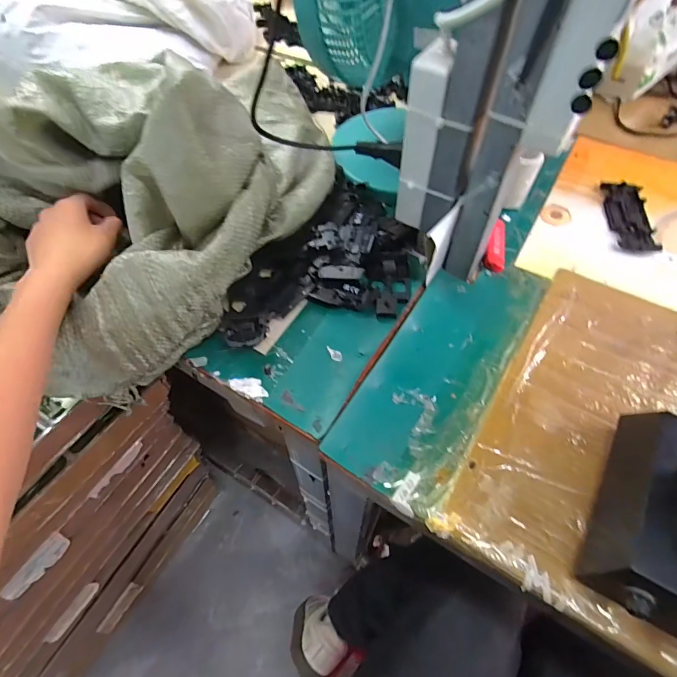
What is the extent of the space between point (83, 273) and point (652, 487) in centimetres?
47.1

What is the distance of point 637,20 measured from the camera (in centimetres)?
58.4

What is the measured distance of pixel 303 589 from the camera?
38.77 inches

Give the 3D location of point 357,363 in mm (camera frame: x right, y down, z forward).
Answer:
(18, 24, 389)

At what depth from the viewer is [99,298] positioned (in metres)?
0.345

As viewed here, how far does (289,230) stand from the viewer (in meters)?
0.417

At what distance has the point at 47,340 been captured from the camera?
1.061ft

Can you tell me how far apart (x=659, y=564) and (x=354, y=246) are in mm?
352

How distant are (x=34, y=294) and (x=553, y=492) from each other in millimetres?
434

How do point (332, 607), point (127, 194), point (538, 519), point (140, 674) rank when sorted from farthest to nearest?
point (140, 674) → point (332, 607) → point (127, 194) → point (538, 519)

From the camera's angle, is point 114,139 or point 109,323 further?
point 114,139

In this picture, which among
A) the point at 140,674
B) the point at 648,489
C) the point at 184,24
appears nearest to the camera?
the point at 648,489

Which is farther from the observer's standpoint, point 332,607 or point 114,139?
point 332,607

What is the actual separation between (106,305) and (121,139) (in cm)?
16.5

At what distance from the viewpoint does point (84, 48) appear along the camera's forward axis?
0.542 meters

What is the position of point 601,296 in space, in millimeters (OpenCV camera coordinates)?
(278, -45, 434)

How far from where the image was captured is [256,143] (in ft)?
1.266

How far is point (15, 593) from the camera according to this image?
0.565 metres

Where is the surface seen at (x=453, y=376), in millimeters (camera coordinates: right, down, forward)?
(108, 36, 386)

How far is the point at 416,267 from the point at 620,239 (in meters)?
0.243

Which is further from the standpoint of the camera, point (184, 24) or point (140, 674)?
point (140, 674)

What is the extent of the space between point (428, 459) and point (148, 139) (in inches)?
13.40

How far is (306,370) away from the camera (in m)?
0.390
